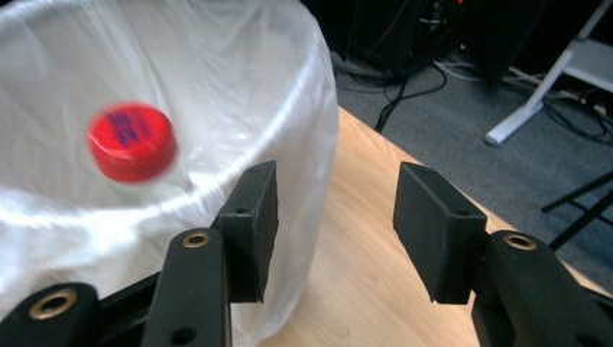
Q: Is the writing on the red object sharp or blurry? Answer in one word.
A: Blurry
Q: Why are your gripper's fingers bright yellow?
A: The gripper's fingers are black, not yellow.
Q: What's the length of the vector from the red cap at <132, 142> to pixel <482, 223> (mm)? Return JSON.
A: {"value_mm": 107}
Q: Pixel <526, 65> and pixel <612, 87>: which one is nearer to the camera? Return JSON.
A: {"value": "pixel <612, 87>"}
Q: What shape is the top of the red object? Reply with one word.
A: Round
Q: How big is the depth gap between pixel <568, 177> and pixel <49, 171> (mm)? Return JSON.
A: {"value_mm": 1093}
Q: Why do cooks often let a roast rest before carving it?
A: To keep its juices in
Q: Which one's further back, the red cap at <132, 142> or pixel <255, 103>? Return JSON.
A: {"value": "pixel <255, 103>"}
